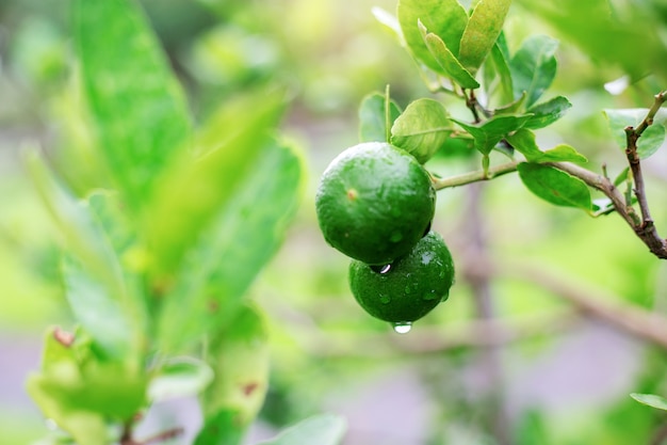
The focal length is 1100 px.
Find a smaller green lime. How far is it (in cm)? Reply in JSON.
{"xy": [405, 282], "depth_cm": 39.3}
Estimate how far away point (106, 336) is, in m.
0.426
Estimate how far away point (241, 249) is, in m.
0.451
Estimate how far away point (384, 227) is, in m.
0.368
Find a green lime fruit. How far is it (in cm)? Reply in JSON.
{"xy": [374, 203], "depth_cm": 37.2}
